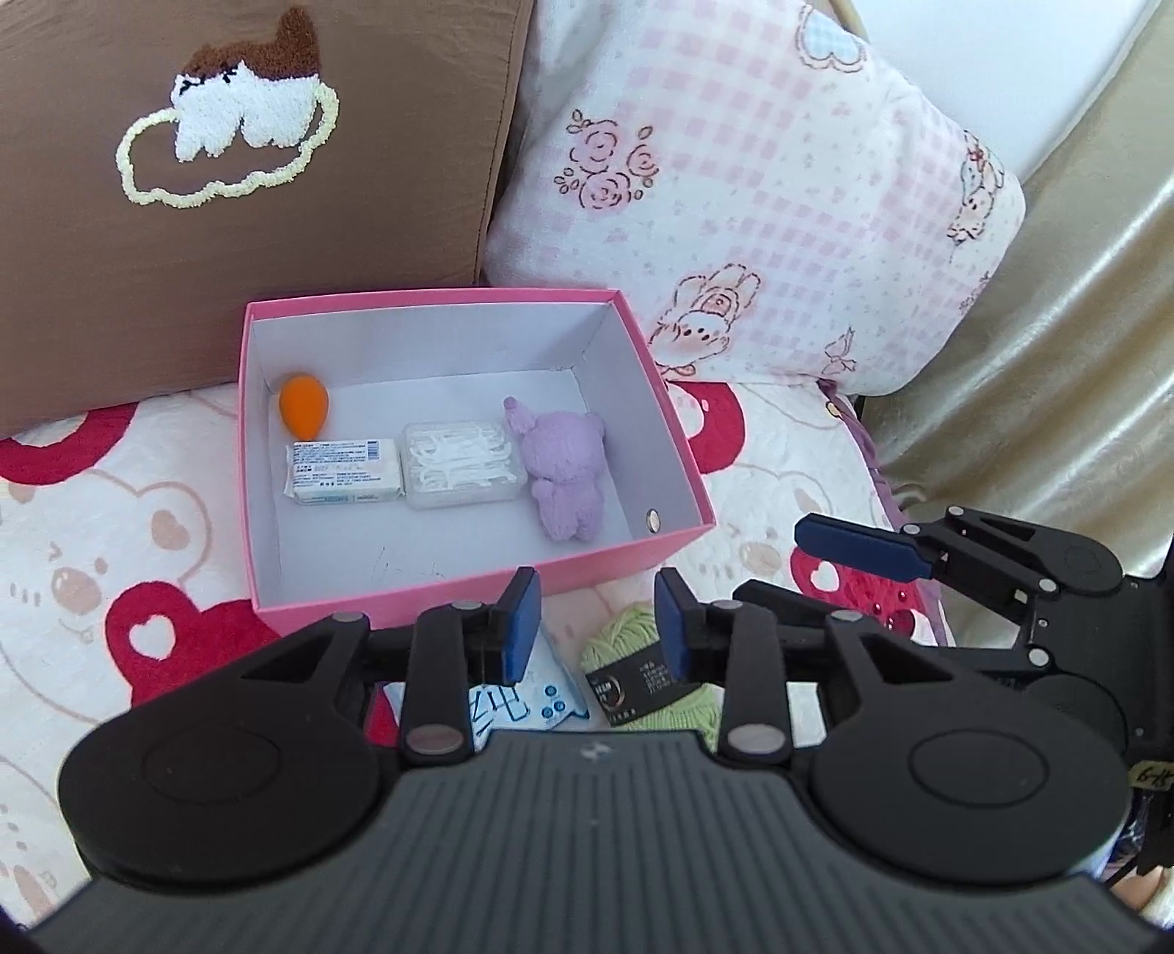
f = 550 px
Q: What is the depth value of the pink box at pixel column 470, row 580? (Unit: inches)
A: 11.1 in
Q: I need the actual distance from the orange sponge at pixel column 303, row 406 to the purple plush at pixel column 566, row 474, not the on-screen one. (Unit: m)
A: 0.206 m
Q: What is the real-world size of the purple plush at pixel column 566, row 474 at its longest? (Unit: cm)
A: 10.3 cm
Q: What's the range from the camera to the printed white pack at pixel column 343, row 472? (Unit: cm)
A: 36.5 cm
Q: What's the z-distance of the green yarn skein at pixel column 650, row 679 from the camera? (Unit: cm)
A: 33.2 cm
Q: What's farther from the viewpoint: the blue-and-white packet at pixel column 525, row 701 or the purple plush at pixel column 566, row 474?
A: the purple plush
